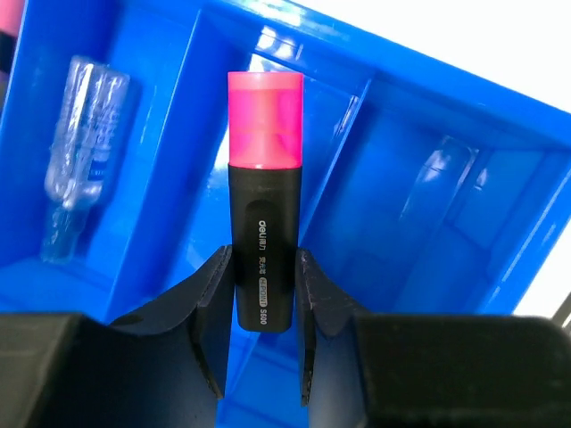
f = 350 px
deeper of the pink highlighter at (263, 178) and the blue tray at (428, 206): blue tray
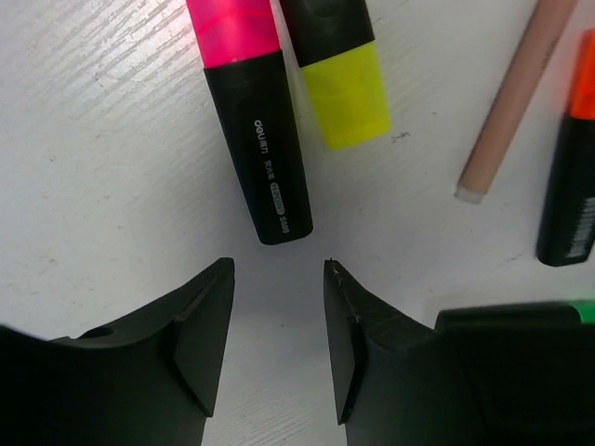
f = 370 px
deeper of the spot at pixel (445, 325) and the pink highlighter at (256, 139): spot at pixel (445, 325)
